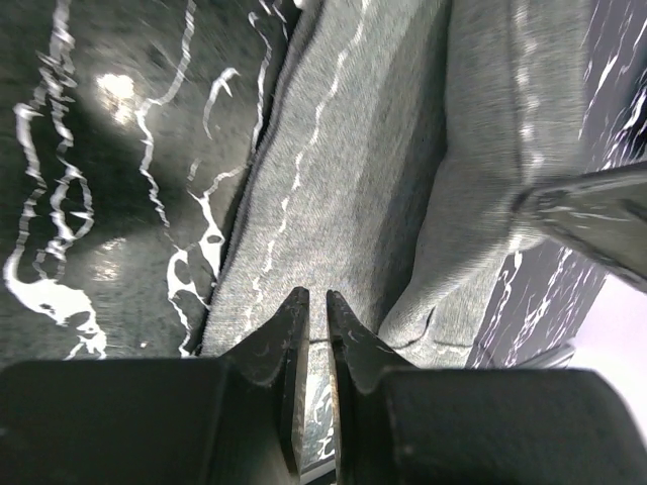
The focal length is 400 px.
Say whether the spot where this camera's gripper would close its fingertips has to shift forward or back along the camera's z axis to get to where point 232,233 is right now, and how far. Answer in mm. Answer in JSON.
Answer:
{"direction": "forward", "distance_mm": 31}

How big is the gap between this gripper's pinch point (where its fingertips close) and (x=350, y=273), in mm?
90

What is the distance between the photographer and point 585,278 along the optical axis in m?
0.58

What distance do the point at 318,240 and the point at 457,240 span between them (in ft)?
0.24

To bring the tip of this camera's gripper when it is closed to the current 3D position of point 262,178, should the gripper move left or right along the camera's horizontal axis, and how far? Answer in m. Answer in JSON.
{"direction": "left", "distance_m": 0.025}

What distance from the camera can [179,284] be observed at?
17.5 centimetres

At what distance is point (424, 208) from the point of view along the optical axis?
0.825ft

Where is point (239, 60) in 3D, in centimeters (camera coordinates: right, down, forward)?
(-3.3, -7.1, 15.0)

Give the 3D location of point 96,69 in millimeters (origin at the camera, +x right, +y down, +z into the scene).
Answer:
(-73, -56, 124)

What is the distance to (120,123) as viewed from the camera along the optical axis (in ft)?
0.44

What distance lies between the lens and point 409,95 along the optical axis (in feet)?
0.68

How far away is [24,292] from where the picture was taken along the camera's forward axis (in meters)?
0.14

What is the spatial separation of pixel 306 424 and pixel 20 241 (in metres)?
0.22

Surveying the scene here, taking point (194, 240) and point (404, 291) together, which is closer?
point (194, 240)

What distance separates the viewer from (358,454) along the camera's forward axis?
0.207ft

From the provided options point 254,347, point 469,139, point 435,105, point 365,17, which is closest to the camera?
point 254,347

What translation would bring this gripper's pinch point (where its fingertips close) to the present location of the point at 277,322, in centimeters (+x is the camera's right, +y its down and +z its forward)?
(-1.1, 0.1, -4.5)

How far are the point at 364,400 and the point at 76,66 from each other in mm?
133

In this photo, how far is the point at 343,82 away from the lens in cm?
17.7

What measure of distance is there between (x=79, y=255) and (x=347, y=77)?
0.435ft

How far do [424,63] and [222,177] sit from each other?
12.1 centimetres

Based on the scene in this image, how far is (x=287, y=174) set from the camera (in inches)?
7.10

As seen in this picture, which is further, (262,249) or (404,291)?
(404,291)

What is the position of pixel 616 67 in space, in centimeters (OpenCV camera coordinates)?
(26.2, -16.1, 35.1)

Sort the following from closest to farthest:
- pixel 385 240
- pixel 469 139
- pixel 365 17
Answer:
pixel 365 17
pixel 469 139
pixel 385 240

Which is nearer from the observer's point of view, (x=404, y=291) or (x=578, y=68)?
(x=578, y=68)

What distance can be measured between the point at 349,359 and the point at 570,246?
0.13 m
